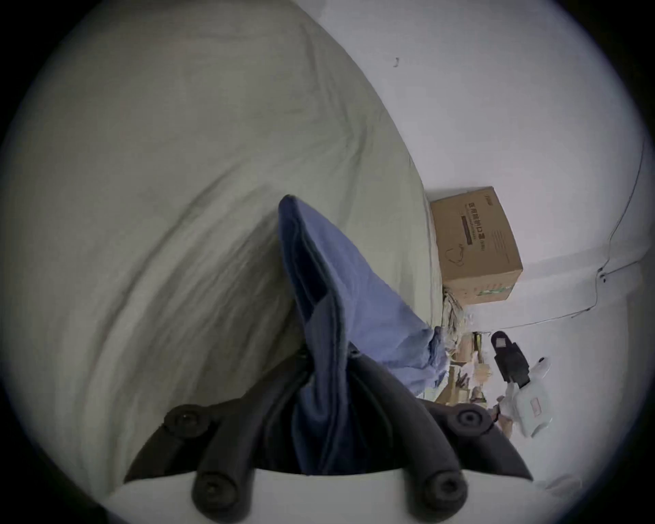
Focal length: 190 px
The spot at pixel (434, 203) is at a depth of 118.3 cm.
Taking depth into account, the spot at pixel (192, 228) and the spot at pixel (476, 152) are 130.1 cm apart.
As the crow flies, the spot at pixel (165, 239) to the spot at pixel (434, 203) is 144.4 cm.
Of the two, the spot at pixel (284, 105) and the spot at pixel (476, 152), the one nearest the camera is the spot at pixel (284, 105).
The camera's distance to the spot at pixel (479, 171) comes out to 87.6 cm.
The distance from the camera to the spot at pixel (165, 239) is 6.0 cm.
